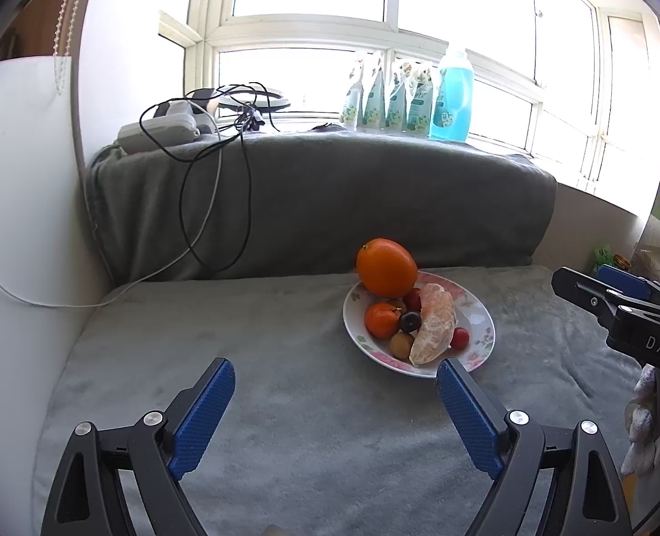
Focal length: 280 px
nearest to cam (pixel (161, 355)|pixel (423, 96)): pixel (161, 355)
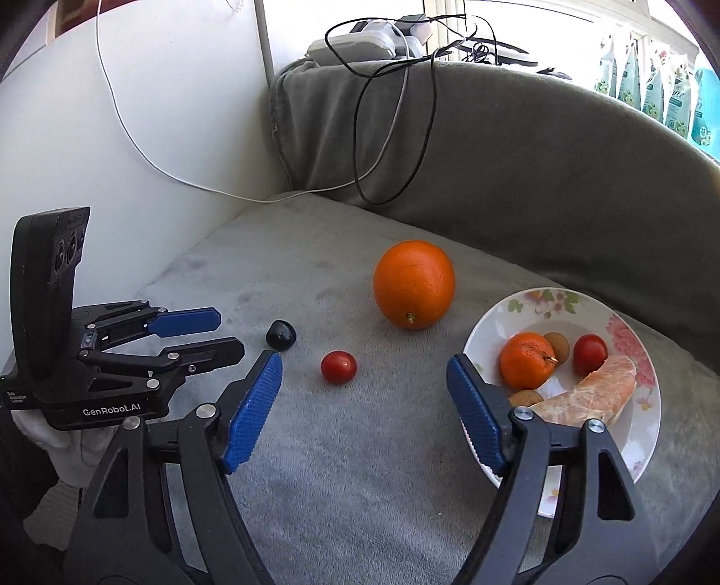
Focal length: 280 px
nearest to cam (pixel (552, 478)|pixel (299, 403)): pixel (552, 478)
